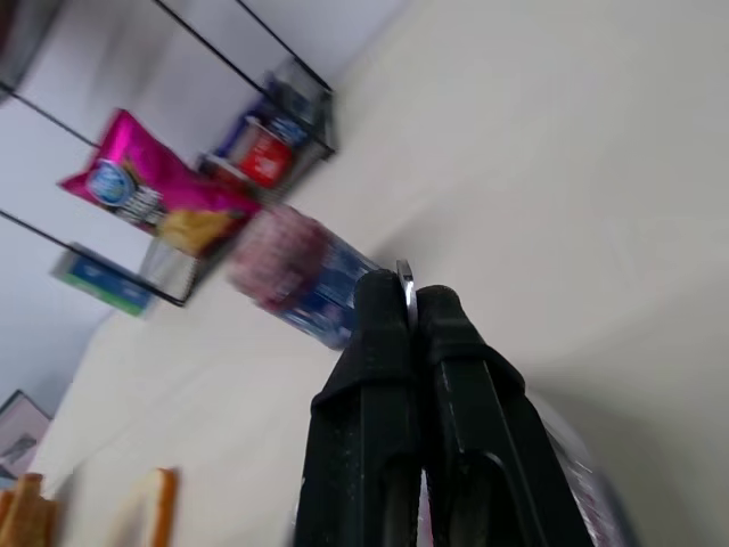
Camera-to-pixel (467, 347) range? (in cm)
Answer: 7.0 cm
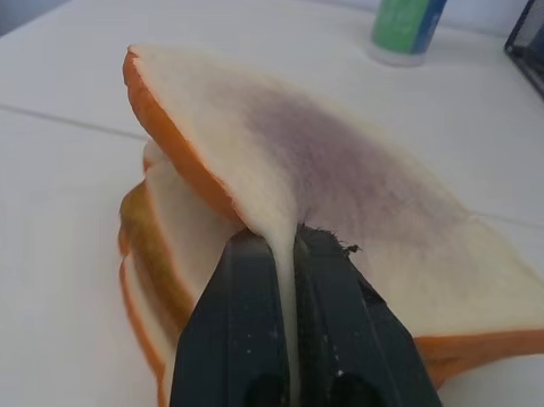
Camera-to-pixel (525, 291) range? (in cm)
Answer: 14.0 cm
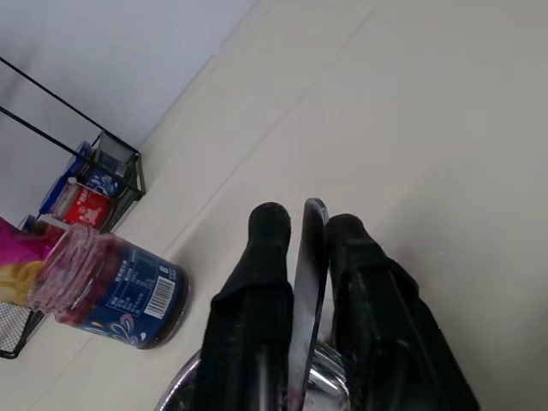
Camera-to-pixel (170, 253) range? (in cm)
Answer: 29.4 cm
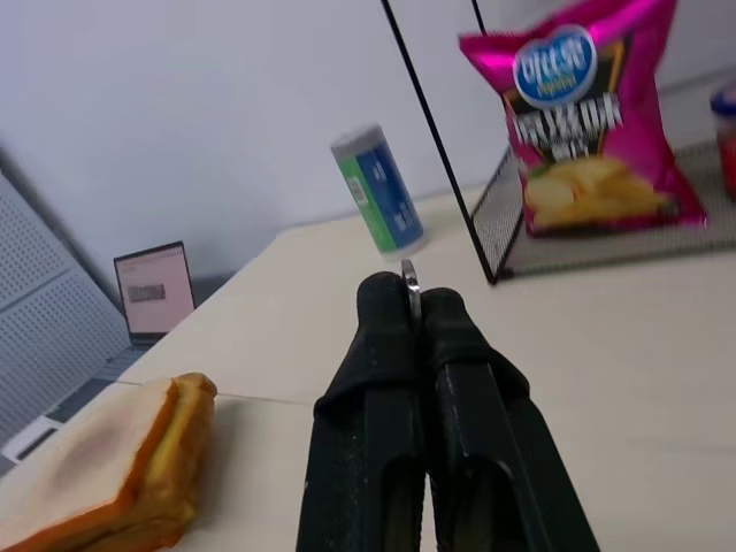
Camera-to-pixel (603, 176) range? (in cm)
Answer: 33.2 cm
